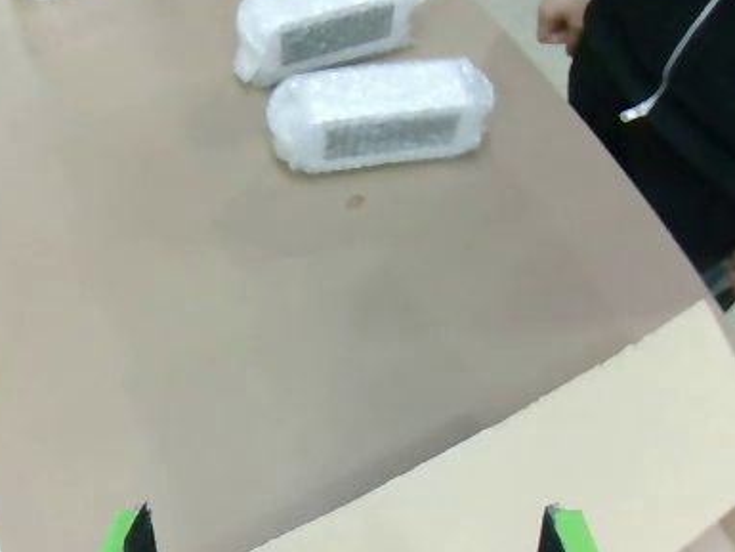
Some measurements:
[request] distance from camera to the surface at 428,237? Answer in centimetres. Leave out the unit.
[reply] 55.1
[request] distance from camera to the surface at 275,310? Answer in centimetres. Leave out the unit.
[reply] 51.0
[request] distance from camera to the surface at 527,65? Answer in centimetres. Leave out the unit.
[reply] 65.5
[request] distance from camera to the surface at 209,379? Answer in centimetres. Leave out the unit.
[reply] 48.1
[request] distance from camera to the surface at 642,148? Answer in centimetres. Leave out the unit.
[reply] 71.9
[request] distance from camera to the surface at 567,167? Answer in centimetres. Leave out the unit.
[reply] 60.1
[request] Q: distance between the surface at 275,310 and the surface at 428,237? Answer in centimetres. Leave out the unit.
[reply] 13.6
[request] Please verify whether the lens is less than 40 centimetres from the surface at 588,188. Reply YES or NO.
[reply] NO.
